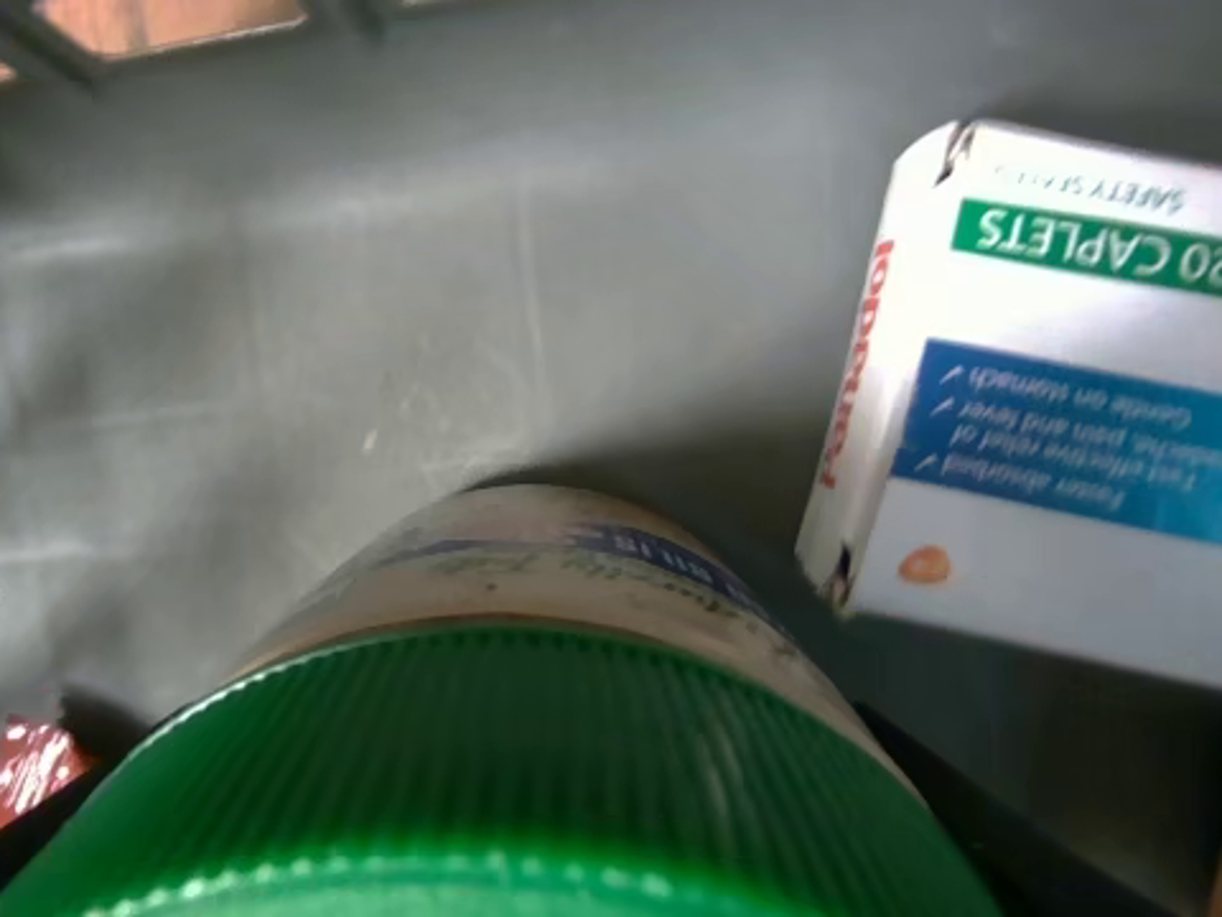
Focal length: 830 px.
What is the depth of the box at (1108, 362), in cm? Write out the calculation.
Physical size ≈ 4.9 cm
Edges: (1049, 651), (1150, 157)
Apparent size = √((1150 - 1049)² + (651 - 157)²) = 504 px
Depth = focal length × physical size / apparent size = 830 × 4.9 / 504 = 8.1 cm
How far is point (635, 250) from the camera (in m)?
0.108
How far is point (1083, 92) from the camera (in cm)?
9.6
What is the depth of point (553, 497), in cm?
10.5
